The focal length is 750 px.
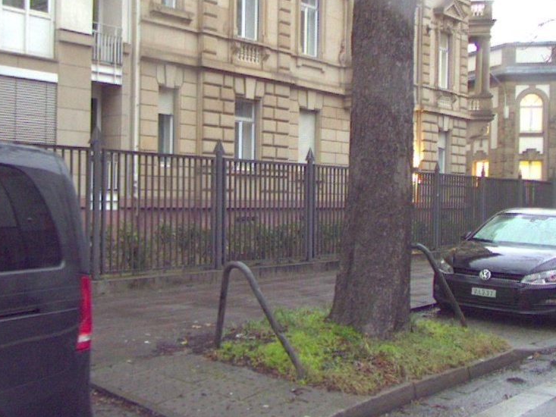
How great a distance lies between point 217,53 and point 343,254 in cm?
1382

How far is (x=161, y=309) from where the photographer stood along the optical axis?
350 inches

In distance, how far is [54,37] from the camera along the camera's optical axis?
16442 mm

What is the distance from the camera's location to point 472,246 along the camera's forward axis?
33.1ft

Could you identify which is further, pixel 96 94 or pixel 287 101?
pixel 287 101

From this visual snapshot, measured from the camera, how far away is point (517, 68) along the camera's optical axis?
1668 inches

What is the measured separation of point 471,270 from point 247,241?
595 centimetres

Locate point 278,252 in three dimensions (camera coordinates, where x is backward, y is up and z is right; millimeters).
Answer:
(-13677, -750, -16)

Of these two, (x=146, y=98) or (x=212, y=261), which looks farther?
(x=146, y=98)

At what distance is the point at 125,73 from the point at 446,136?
57.0 ft

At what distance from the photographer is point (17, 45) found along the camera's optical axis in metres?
15.7

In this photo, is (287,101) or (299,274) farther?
(287,101)

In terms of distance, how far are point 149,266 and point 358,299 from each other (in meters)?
4.35

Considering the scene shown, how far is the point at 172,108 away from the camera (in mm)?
19609

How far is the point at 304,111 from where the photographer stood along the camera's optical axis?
24.4m

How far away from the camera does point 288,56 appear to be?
75.0 feet

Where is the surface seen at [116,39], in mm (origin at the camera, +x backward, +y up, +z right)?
(-17848, 3962, -3908)

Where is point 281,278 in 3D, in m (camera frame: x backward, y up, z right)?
(-12.62, -1.11, 0.03)

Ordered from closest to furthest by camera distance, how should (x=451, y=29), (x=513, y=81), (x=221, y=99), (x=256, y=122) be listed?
(x=221, y=99) → (x=256, y=122) → (x=451, y=29) → (x=513, y=81)

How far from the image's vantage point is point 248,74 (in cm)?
2140

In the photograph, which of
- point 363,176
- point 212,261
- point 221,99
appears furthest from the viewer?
point 221,99

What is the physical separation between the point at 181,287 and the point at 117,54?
8783 millimetres

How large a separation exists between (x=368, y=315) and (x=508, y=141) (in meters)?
37.6
